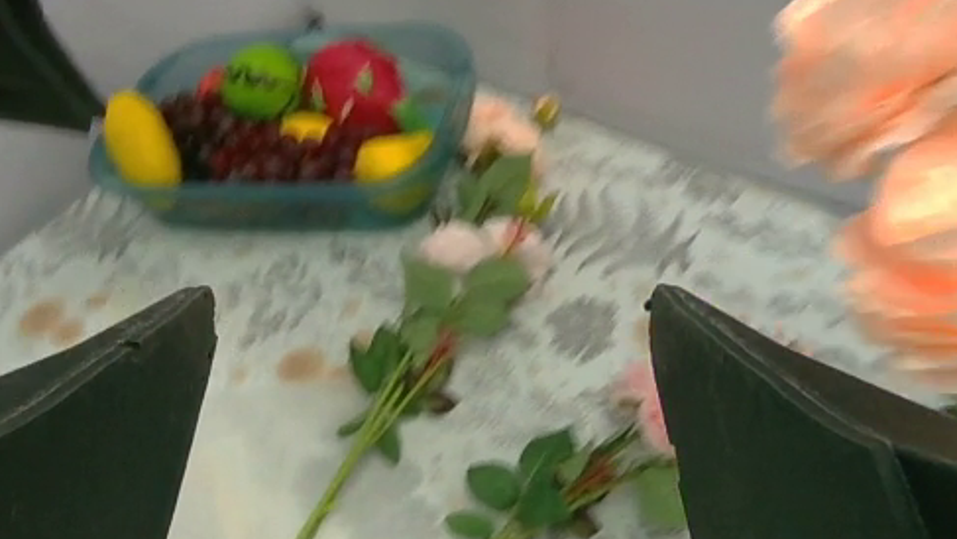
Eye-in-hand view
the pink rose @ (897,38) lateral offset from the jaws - right by 103 mm
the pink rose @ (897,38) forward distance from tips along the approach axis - 56 mm
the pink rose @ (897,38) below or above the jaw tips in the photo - above
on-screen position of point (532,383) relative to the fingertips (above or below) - below
